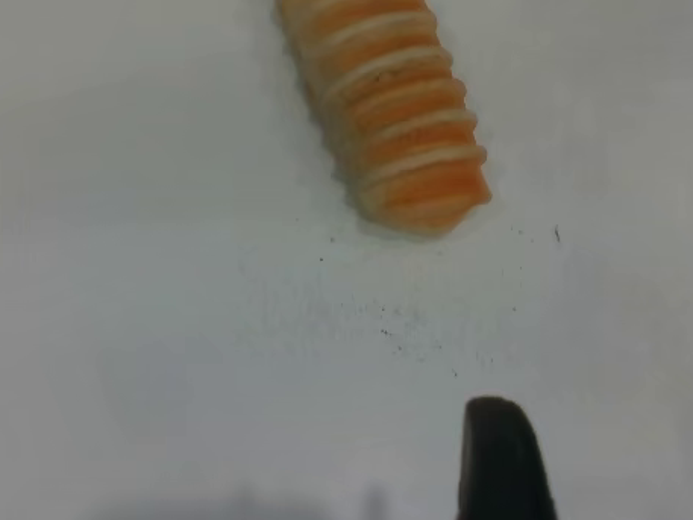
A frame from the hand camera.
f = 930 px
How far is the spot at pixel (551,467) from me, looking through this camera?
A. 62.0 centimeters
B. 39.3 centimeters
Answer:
B
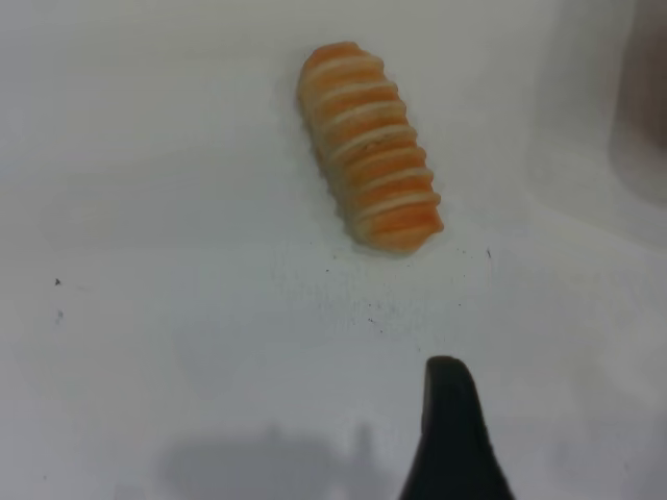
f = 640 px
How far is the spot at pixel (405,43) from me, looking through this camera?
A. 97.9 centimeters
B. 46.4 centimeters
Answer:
B
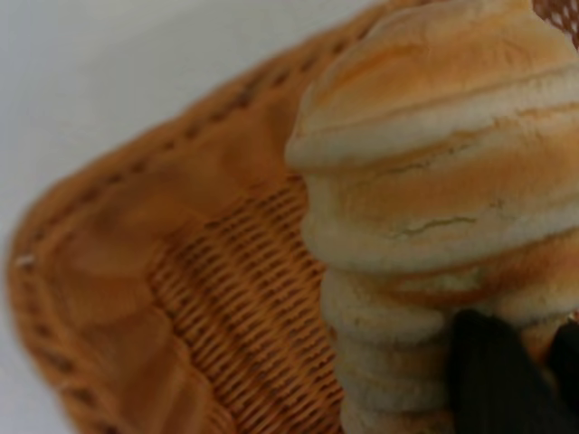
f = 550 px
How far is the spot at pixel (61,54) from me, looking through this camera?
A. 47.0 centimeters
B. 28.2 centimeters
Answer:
B
